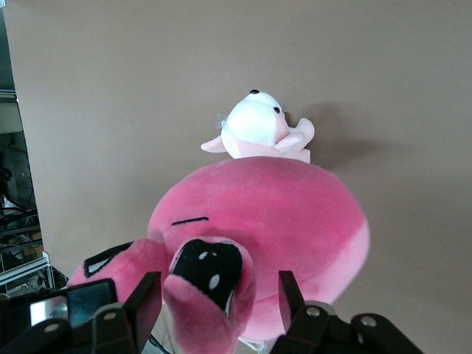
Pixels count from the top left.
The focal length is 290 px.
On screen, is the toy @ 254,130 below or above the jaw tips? Above
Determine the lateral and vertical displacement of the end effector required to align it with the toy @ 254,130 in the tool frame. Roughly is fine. Right 4 centimetres, then up 10 centimetres
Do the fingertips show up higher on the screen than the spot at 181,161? No
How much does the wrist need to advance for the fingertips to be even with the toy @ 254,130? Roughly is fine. Approx. 26 centimetres
